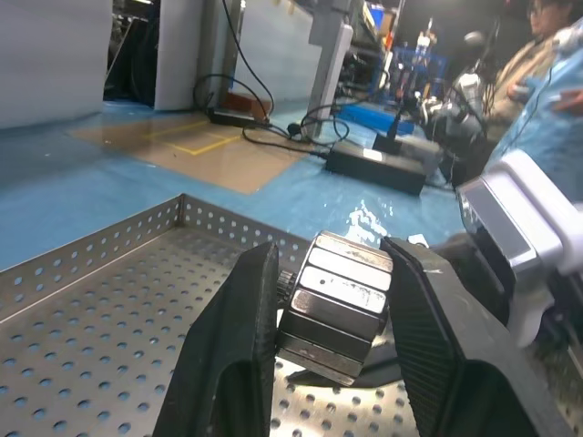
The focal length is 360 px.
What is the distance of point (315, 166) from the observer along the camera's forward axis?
767 millimetres

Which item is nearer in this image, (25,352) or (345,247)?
(345,247)

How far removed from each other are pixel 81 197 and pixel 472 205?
43.2 cm

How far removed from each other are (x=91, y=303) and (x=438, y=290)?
0.28 meters

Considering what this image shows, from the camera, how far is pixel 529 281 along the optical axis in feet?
0.42

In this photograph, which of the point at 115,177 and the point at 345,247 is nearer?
the point at 345,247

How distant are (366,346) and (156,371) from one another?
0.20m

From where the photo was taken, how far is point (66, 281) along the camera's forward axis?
0.929 feet

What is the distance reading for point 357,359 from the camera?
0.09 metres

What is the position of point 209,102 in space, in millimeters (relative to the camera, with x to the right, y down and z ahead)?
(-229, -345, 1029)

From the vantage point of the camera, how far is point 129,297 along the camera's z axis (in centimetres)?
29.3

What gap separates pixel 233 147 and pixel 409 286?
720 millimetres

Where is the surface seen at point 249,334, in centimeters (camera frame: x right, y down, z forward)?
(-0.7, 2.0, 6.3)

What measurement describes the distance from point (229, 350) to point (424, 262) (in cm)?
4.8

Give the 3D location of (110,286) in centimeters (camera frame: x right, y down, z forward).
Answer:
(-15.0, 5.4, 29.8)

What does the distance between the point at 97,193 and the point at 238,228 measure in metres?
0.19

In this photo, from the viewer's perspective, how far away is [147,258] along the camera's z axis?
1.133ft

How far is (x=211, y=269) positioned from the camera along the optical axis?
1.161 ft

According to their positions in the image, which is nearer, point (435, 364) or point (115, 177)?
point (435, 364)

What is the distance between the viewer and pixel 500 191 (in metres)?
0.13

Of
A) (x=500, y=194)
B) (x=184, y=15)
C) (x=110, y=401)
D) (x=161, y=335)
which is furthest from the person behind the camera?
(x=184, y=15)

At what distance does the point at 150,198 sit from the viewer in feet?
1.52

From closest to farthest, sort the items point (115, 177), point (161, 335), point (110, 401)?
point (110, 401) < point (161, 335) < point (115, 177)
